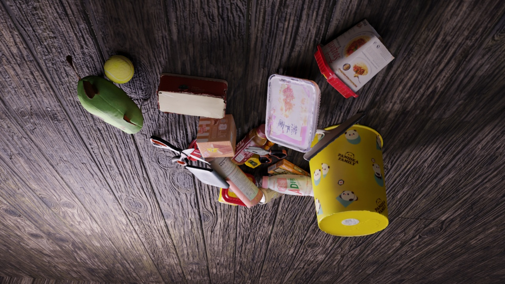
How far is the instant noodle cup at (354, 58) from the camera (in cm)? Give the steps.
Opposite edges: (326, 79), (381, 38)
Real size across the line of sight ≈ 14.3 cm
Size in the image = √((381 - 326)² + (79 - 38)²) = 69 px
Focal length ≈ 360 px
Depth = focal length × real size / size in the image = 360 × 14.3 / 69 = 74.6 cm
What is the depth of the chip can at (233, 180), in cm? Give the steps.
Opposite edges: (214, 157), (258, 203)
Real size across the line of sight ≈ 20.2 cm
Size in the image = √((258 - 214)² + (203 - 157)²) = 64 px
Depth = focal length × real size / size in the image = 360 × 20.2 / 64 = 113.6 cm
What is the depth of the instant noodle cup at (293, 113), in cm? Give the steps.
Opposite edges: (292, 77), (293, 149)
Real size across the line of sight ≈ 17.4 cm
Size in the image = √((293 - 292)² + (149 - 77)²) = 72 px
Depth = focal length × real size / size in the image = 360 × 17.4 / 72 = 87.0 cm
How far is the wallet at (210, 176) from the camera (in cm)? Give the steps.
Opposite edges: (185, 166), (229, 186)
Real size across the line of sight ≈ 14.9 cm
Size in the image = √((229 - 185)² + (186 - 166)²) = 48 px
Depth = focal length × real size / size in the image = 360 × 14.9 / 48 = 111.8 cm
